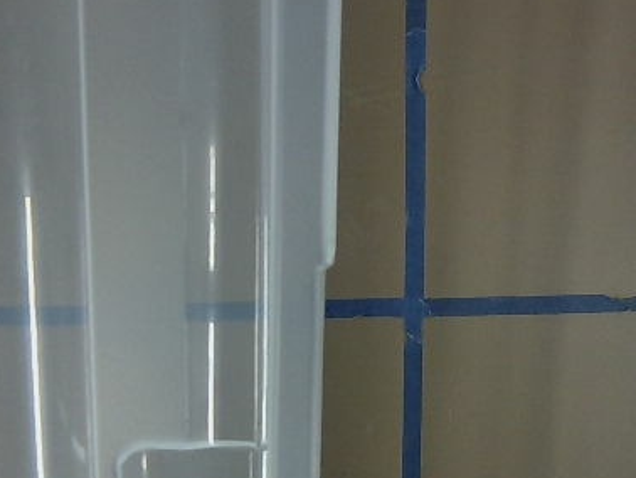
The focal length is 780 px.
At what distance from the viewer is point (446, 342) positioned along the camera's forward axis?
15.84 inches

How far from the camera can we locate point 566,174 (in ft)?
1.28

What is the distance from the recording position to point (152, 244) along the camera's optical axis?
15.36 inches

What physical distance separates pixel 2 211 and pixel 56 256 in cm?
3.1

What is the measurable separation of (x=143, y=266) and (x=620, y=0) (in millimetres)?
265

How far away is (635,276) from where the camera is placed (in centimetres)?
39.9

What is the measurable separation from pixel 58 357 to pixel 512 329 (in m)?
0.23

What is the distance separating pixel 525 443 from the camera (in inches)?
16.26

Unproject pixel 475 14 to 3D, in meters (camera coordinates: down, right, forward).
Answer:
(-0.107, 0.075, 0.375)

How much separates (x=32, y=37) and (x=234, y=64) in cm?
9.0

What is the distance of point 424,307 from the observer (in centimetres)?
39.9

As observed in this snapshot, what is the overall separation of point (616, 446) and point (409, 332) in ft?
0.45

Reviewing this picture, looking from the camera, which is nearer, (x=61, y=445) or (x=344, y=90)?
(x=344, y=90)

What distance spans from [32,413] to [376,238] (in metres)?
0.19

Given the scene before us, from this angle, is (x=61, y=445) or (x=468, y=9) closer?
(x=468, y=9)

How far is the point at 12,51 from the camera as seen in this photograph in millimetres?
374

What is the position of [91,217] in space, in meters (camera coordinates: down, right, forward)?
(-0.010, -0.107, 0.387)

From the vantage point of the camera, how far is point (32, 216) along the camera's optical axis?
1.269 ft

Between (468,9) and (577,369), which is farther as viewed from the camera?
(577,369)

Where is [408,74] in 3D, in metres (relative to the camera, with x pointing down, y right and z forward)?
(-0.079, 0.043, 0.379)

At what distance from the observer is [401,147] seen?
1.264 ft
